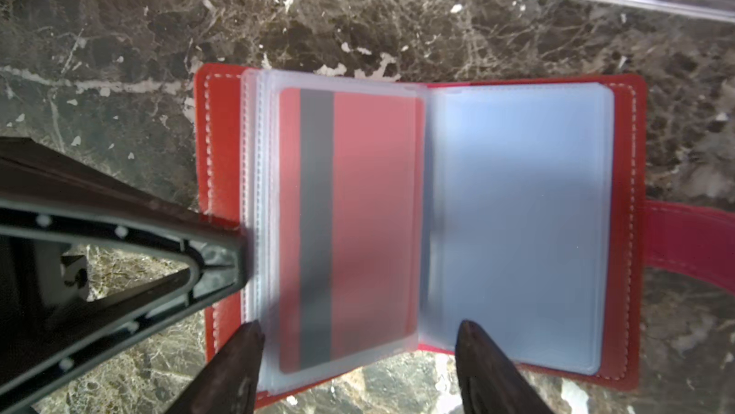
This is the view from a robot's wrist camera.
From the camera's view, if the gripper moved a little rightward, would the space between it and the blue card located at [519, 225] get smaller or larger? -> smaller
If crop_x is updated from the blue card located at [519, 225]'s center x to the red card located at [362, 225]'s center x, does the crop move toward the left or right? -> left
